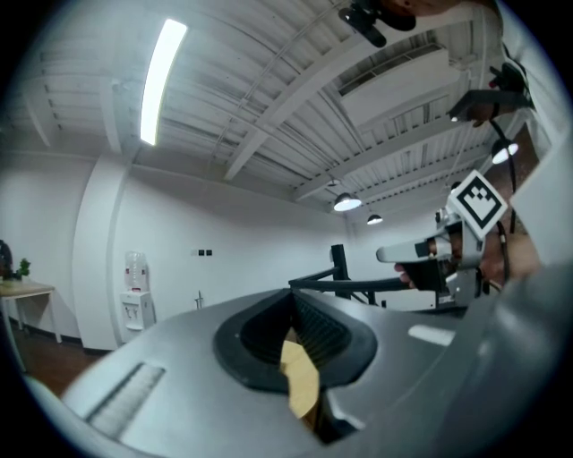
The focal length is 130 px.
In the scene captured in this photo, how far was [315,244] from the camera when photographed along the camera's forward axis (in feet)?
12.23

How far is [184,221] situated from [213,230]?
0.45m

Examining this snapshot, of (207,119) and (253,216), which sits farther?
(253,216)

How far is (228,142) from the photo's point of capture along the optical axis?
1.77m

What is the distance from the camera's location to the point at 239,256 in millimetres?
2167

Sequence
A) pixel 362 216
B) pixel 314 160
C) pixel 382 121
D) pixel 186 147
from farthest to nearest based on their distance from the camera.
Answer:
pixel 362 216, pixel 314 160, pixel 186 147, pixel 382 121

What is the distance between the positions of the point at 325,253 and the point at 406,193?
3520mm

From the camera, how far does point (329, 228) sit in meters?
4.49

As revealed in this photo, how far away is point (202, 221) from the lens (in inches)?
73.66

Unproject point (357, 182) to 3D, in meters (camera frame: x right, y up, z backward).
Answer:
(1.907, 1.205, -3.285)

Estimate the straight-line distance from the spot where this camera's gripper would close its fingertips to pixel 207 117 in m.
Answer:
2.12

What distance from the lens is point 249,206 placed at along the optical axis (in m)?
2.53

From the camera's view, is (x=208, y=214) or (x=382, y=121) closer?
(x=382, y=121)

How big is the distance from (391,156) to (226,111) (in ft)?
8.57

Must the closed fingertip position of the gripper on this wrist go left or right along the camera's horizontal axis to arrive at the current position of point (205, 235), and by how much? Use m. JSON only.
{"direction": "left", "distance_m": 1.242}

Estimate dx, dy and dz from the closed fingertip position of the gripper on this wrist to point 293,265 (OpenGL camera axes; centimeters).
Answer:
(13.4, -81.8, -284.1)

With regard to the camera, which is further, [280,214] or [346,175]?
[280,214]

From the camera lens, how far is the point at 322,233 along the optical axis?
163.34 inches

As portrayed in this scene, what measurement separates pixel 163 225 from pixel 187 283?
2.786ft

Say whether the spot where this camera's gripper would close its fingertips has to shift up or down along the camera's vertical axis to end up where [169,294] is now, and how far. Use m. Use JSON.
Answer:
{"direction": "down", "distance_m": 0.833}

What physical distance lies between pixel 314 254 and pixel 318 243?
399mm

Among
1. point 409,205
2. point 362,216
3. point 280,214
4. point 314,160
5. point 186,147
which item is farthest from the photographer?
point 362,216

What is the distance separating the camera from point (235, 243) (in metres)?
2.18

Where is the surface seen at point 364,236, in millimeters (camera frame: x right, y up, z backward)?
(2949, -380, -4666)

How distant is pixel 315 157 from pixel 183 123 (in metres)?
2.21

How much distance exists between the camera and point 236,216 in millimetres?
2302

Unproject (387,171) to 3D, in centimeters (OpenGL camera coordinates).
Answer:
(256.8, 142.0, -283.2)
